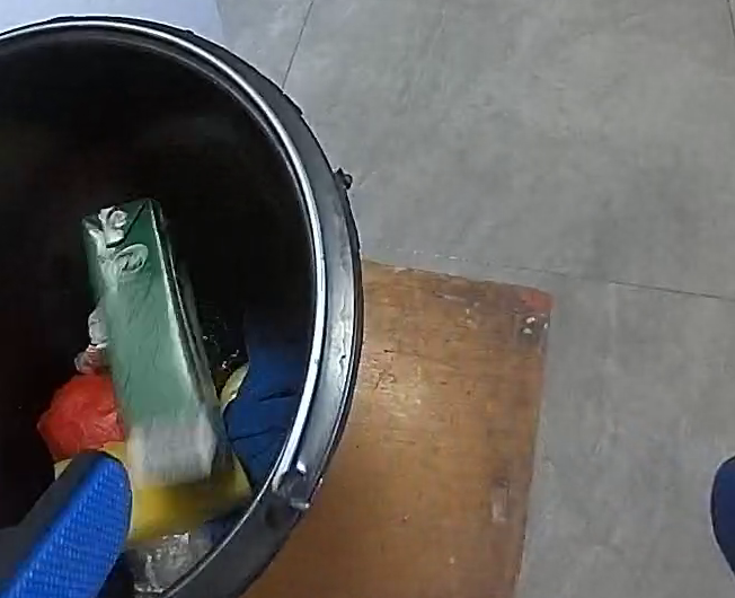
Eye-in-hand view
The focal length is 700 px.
**Question:** which one is more distant point 591,370 or point 494,462
**Answer:** point 591,370

**Question:** which one is more distant point 581,413 or point 61,114
**Answer:** point 581,413

**Question:** which one is more distant point 280,35 or point 598,448
**Answer:** point 280,35

**Question:** How far is point 534,573 from me, looking through this camera, in metres? Digits only.
**Answer:** 0.780

